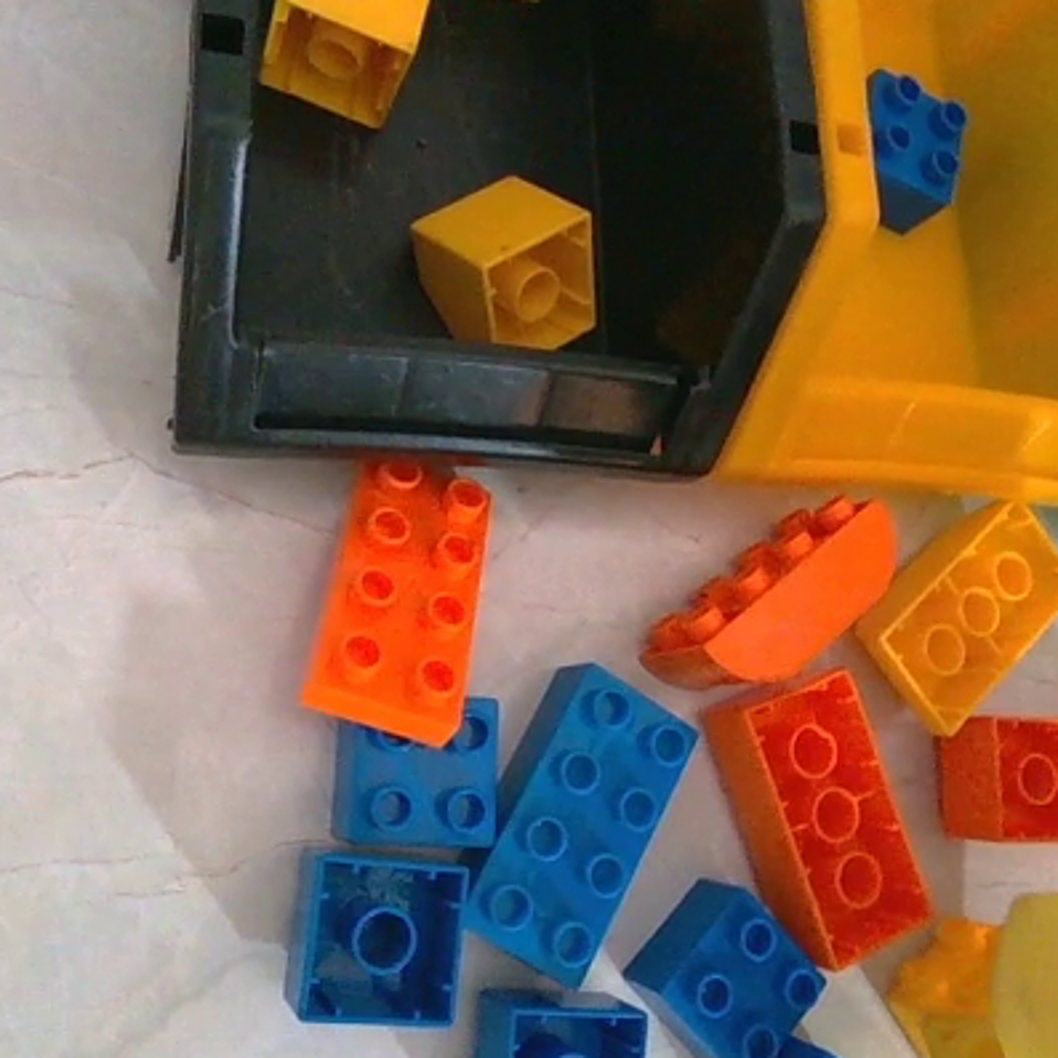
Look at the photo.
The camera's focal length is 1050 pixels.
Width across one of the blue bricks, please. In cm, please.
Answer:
3.5 cm
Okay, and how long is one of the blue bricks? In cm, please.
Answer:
6.4 cm
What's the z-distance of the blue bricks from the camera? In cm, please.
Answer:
23.0 cm
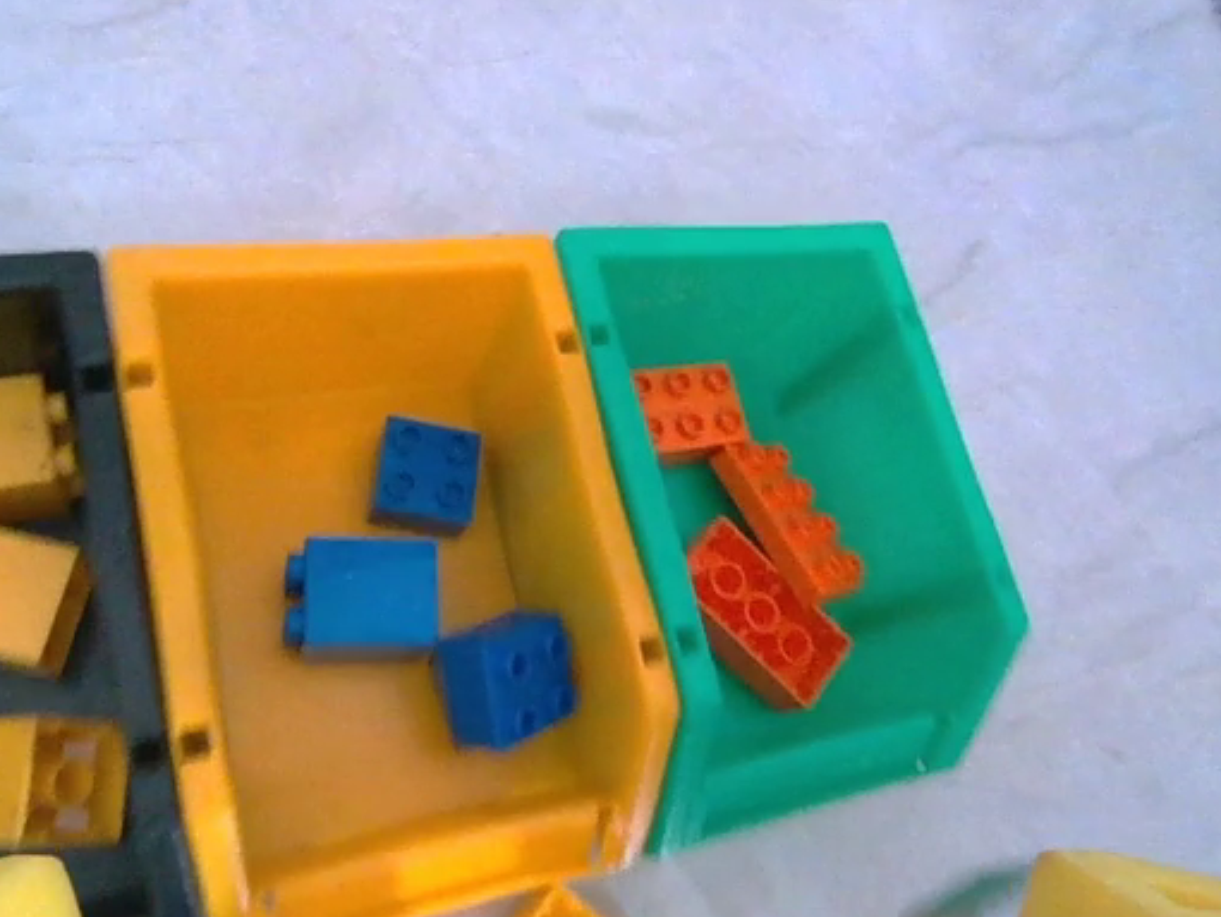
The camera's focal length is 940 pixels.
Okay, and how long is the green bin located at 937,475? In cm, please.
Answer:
18.2 cm
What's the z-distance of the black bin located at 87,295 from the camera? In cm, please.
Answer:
22.5 cm
